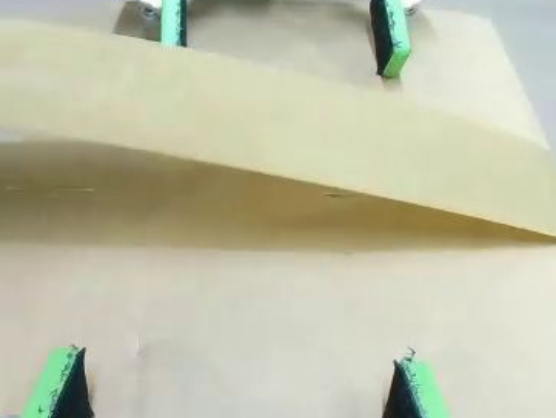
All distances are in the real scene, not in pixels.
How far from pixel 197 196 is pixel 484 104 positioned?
0.423ft

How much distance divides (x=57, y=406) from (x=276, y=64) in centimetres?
17.3

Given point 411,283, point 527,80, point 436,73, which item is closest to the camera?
point 411,283

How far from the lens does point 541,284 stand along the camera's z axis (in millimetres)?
177

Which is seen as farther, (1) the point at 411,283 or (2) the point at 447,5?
(2) the point at 447,5

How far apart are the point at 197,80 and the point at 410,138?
3.04 inches

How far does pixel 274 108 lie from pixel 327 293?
0.206ft

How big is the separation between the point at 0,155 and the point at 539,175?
0.211 m

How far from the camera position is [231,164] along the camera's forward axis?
0.169m

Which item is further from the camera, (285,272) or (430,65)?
(430,65)

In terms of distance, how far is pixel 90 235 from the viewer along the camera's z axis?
182 mm

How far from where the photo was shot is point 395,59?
0.227 m

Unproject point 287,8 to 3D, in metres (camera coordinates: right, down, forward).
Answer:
(0.006, -0.098, 0.263)

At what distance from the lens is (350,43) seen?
0.814ft

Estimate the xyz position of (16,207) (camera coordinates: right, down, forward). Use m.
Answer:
(-0.094, -0.001, 0.187)

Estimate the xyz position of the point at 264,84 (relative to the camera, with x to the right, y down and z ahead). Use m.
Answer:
(-0.004, -0.043, 0.189)

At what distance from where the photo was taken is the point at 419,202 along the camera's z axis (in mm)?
183

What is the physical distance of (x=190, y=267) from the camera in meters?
0.176

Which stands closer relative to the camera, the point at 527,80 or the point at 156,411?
the point at 156,411

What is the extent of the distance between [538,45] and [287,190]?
36.2 centimetres

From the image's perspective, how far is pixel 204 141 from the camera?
0.170 metres

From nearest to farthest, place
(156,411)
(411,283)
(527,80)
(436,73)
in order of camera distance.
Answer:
(156,411) < (411,283) < (436,73) < (527,80)

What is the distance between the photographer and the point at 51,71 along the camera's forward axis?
0.165m
